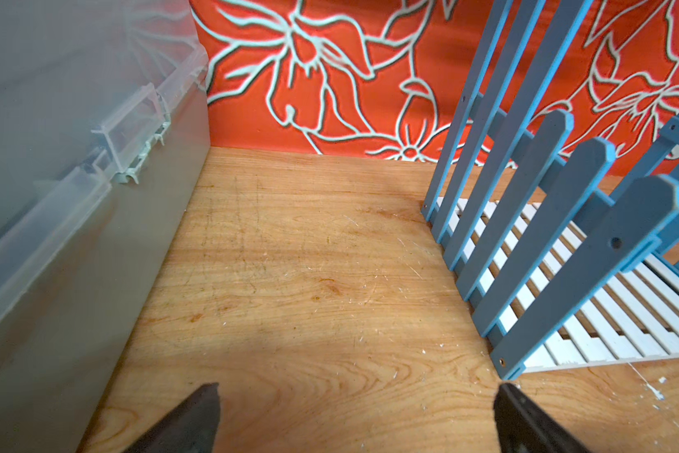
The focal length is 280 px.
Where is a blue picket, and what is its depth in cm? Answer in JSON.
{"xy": [591, 160], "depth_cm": 14.7}
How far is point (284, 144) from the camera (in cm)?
44.2
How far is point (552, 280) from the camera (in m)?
0.170
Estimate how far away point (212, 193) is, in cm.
32.8
